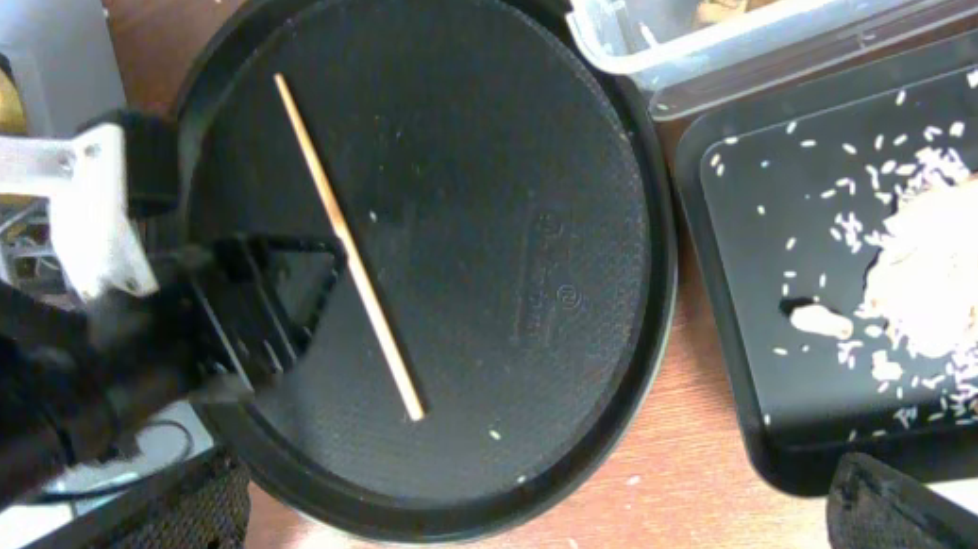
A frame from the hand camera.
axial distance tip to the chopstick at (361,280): 280 mm
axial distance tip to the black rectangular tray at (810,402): 186 mm
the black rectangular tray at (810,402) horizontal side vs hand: right
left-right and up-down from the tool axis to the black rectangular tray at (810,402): 142 mm right and 128 mm down
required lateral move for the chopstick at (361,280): left
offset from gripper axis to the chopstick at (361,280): 113 mm left and 105 mm down
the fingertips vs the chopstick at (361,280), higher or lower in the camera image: lower
